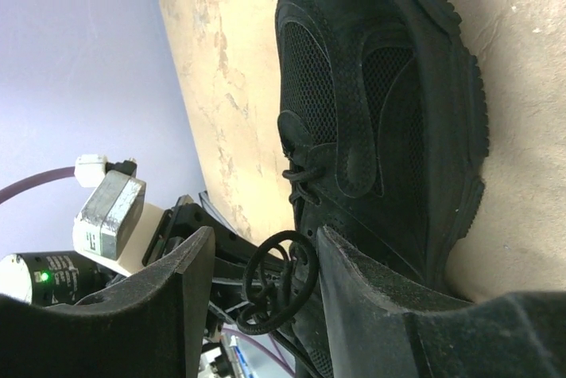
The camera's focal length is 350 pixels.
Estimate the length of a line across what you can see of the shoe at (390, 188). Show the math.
True size: about 8.9 cm
Edge pixels: (293, 190), (483, 187)
Size in pixels = sqrt((483 - 293)^2 + (190 - 187)^2) = 190 px
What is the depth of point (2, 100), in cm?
61.0
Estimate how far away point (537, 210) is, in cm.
14.3
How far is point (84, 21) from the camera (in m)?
0.623
